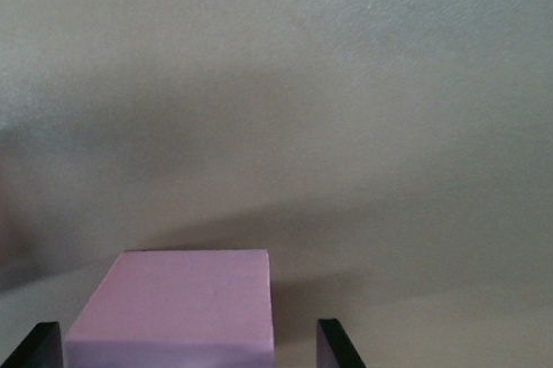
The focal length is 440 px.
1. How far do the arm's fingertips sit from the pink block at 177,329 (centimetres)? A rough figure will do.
4 centimetres
